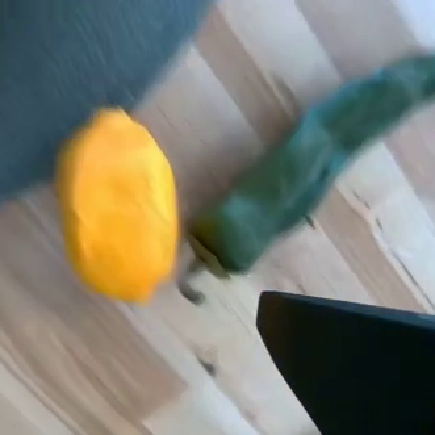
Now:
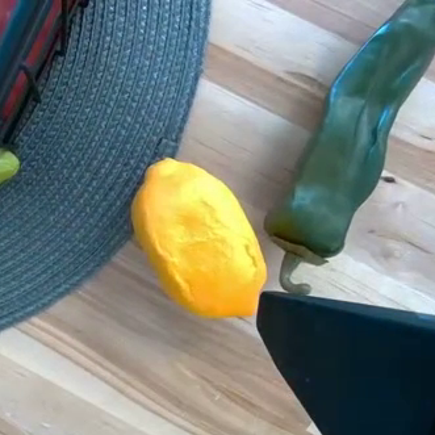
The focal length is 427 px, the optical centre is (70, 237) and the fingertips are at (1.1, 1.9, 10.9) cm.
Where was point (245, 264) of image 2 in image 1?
[155, 254]
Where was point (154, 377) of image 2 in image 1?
[21, 335]
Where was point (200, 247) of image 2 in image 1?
[120, 221]
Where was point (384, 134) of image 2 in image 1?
[331, 177]
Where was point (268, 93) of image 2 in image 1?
[245, 89]
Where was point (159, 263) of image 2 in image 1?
[70, 221]
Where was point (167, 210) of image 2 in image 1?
[102, 169]
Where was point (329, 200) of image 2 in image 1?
[257, 221]
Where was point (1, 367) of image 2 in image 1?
out of view
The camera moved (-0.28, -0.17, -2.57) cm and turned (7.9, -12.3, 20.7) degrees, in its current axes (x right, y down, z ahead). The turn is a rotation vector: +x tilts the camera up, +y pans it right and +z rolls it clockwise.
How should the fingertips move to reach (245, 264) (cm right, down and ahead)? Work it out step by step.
In image 1: (155, 254)
Lens distortion: small
With the camera's turn undone = (155, 254) rotated by (-7.9, 12.3, -20.7) degrees = (267, 265)
Disparity in x = 267 - 245 = 22 px
Pixels from centre = 267 - 70 = 197 px
Depth = (focal length · move right - pixels from centre · move ahead) / disparity = (427 · (-0.28) - 197 · (-2.57)) / 22 = (-119.56 - (-506.29)) / 22 = 386.73 / 22 = 17.6 cm
Right of the camera = (x - centre x) · depth / focal length = (245 - 70) · 17.6 / 427 = 7.2 cm
Down from the camera = (y - centre y) · depth / focal length = (264 - 237) · 17.6 / 427 = 1.1 cm
Offset = (right, down, depth) - fingertips = (7.2, 1.1, 17.6) - (1.1, 1.9, 10.9) = (6.1, -0.8, 6.7) cm
Is that point where the fingertips would close? no
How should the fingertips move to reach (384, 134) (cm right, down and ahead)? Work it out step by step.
In image 1: (331, 177)
Lens distortion: small
With the camera's turn undone = (331, 177) rotated by (-7.9, 12.3, -20.7) degrees = (431, 112)
Disparity in x = 431 - 384 = 47 px
Pixels from centre = 431 - 70 = 361 px
Depth = (focal length · move right - pixels from centre · move ahead) / disparity = (427 · (-0.28) - 361 · (-2.57)) / 47 = (-119.56 - (-927.77)) / 47 = 808.21 / 47 = 17.2 cm
Right of the camera ≈ 12.8 cm
Down from the camera ≈ -4.2 cm
Offset = (right, down, depth) - fingertips = (12.8, -4.2, 17.2) - (1.1, 1.9, 10.9) = (11.7, -6.1, 6.3) cm
Is that point where the fingertips would close? no
